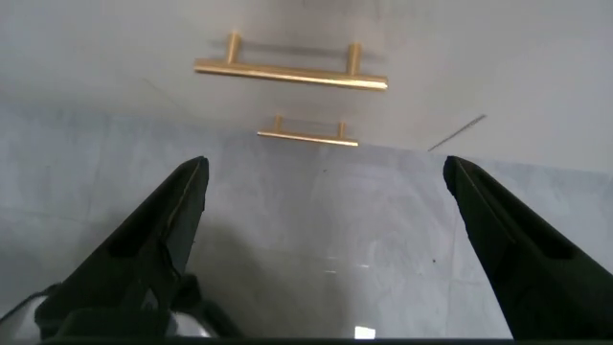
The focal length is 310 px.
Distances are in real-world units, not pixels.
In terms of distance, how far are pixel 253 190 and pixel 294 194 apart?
88mm

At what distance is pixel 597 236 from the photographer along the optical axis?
593 millimetres

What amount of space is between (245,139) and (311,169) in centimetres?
15.7

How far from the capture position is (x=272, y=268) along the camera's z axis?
647 mm

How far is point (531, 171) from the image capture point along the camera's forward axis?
24.23 inches

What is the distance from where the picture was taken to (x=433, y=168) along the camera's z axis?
2.075 ft

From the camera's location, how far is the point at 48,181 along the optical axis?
0.708 meters

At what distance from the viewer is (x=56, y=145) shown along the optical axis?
718 millimetres

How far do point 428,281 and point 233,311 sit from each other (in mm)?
399

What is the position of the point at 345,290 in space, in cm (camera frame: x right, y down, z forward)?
(8.0, 23.7, 62.9)

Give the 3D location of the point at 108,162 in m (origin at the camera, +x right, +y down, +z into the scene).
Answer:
(-0.443, -0.024, 0.702)

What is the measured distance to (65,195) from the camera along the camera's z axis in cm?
70.0

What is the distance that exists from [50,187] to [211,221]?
38.8 cm

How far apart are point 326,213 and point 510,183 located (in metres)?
0.371

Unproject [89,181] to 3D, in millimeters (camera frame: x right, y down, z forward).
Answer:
(-485, 19, 700)

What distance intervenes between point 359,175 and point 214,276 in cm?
36.9

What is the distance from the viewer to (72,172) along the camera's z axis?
2.318 ft

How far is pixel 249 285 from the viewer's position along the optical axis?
2.130ft
